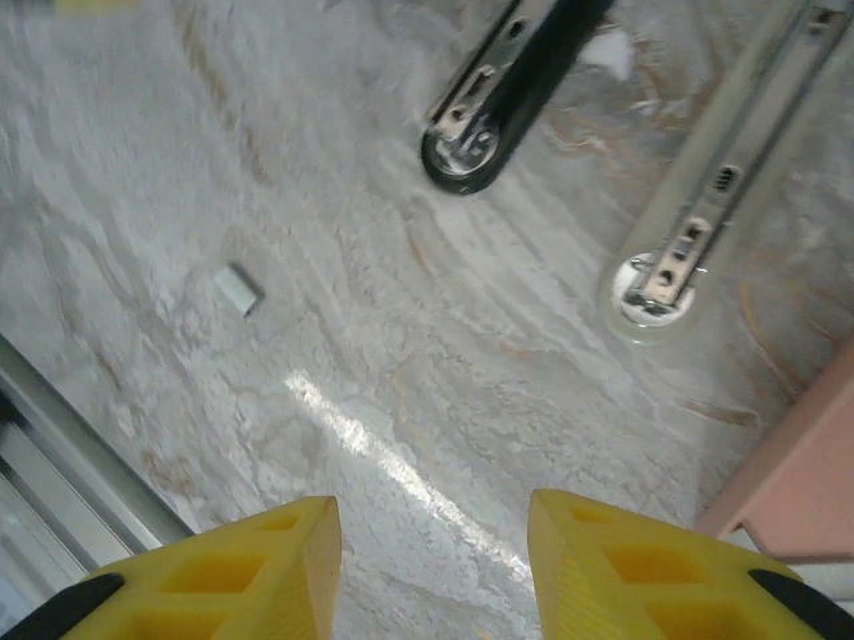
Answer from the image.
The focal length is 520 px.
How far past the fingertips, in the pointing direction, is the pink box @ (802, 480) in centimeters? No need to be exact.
7
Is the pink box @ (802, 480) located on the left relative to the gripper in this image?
no
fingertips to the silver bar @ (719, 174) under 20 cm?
yes
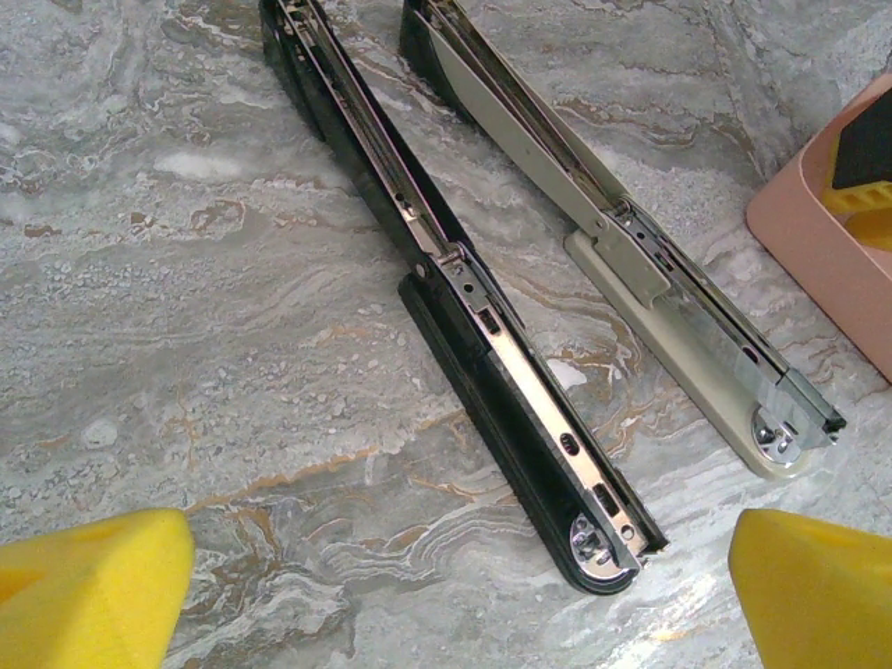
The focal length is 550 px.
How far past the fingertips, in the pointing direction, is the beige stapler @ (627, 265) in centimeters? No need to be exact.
17
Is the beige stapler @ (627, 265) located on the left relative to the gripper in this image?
no
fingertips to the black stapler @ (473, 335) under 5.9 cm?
no
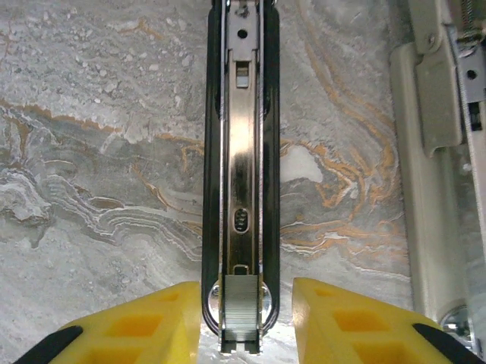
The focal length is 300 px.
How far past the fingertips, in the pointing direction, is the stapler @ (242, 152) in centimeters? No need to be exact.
4
